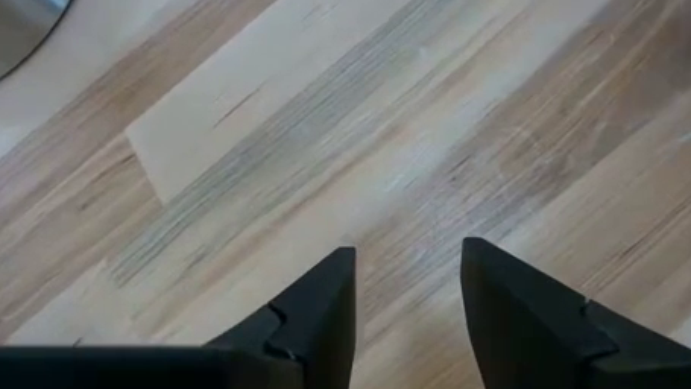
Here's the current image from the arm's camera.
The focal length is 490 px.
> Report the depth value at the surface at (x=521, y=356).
7.5 cm from the camera.
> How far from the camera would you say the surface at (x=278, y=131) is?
Roughly 17.9 cm.
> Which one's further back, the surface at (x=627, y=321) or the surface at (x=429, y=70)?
The surface at (x=429, y=70).
